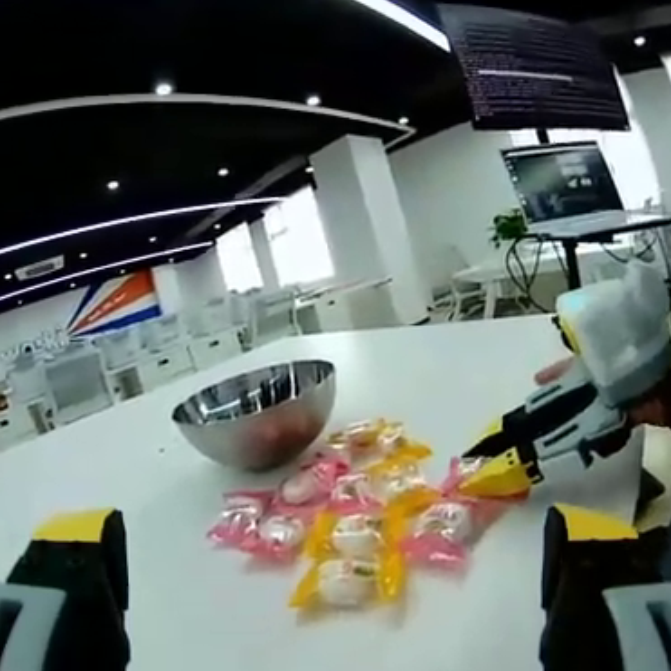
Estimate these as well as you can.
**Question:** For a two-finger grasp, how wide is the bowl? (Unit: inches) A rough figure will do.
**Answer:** 6 inches

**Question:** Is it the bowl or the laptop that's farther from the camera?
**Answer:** the laptop

